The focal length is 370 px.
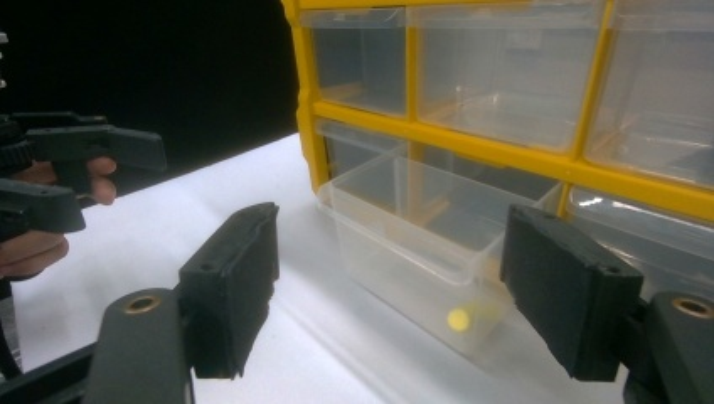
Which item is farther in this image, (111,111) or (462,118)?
(111,111)

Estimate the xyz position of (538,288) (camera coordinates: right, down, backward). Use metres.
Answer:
(0.043, 0.020, -0.086)

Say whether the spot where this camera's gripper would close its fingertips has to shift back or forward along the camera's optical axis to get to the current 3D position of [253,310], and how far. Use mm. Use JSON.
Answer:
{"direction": "back", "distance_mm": 33}

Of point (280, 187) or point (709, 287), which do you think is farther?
point (280, 187)

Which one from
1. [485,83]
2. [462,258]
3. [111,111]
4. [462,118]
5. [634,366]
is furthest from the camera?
[111,111]

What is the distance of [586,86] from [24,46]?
529 millimetres

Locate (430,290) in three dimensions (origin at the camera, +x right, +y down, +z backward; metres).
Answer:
(0.043, 0.052, -0.215)

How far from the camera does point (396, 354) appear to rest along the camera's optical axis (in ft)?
0.81

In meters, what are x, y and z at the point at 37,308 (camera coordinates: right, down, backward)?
(-0.271, 0.091, -0.310)

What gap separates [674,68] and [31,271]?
0.40 metres

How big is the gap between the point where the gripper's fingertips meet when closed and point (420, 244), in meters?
0.08

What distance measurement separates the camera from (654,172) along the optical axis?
0.601 ft

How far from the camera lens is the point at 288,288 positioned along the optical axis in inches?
12.22

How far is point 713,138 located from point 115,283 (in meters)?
0.43

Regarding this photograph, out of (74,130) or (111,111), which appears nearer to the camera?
(74,130)

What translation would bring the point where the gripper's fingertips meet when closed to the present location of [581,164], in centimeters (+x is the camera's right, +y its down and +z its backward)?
(11.9, -2.8, -9.4)

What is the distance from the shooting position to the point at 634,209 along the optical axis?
0.19 metres

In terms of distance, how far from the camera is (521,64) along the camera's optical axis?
216 millimetres

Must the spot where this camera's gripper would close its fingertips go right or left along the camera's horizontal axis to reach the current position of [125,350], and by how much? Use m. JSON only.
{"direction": "left", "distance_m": 0.042}

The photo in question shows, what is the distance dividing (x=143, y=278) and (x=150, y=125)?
0.818ft

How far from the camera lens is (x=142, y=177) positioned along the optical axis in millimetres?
506

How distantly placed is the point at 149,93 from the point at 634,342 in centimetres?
55.0

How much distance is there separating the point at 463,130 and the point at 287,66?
1.368ft

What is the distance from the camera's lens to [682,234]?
179 millimetres

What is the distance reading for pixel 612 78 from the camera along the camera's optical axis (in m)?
0.18

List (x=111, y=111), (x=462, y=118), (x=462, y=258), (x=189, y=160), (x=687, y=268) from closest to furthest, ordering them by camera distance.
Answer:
(x=462, y=258) < (x=687, y=268) < (x=462, y=118) < (x=111, y=111) < (x=189, y=160)

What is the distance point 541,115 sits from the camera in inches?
8.58
